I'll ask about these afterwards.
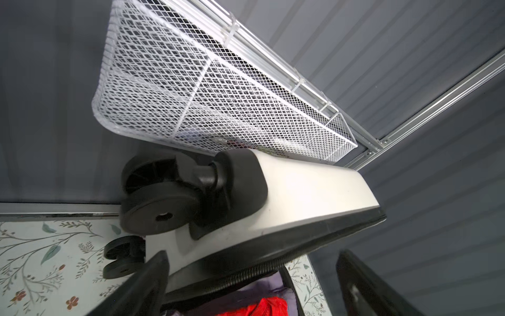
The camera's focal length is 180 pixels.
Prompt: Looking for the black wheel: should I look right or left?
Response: left

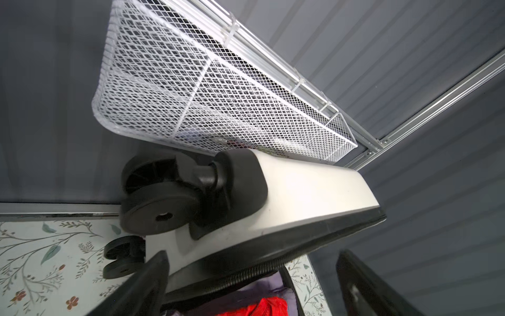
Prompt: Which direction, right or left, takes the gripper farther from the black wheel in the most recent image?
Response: right

